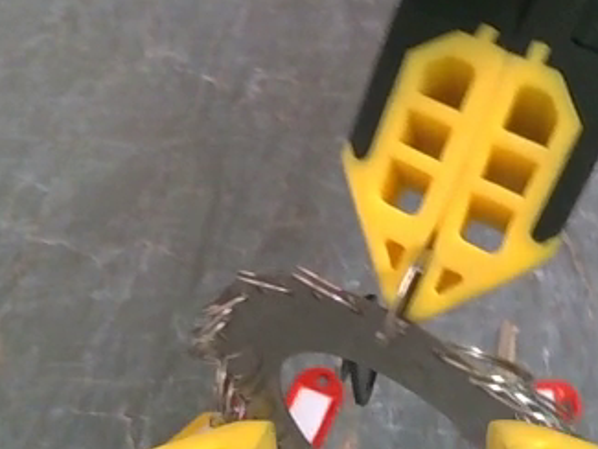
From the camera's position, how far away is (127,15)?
0.49m

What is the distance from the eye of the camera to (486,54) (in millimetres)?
144

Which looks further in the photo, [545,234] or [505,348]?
[505,348]

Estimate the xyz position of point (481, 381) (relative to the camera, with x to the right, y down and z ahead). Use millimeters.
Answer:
(40, 34, 157)

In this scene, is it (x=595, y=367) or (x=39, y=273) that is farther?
(x=39, y=273)

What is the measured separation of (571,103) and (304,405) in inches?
8.24

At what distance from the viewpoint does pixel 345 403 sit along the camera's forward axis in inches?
12.50

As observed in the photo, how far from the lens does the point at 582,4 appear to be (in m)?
0.14

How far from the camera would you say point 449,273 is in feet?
0.51

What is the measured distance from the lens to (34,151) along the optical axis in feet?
1.37

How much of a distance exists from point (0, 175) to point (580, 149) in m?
0.34

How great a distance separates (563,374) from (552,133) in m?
0.20

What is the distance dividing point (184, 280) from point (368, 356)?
0.20 metres

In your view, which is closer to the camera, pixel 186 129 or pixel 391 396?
pixel 391 396

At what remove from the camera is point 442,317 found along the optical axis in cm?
33.8

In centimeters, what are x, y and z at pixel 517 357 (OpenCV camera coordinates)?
(9.9, 6.0, 32.3)

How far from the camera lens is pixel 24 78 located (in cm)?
45.5
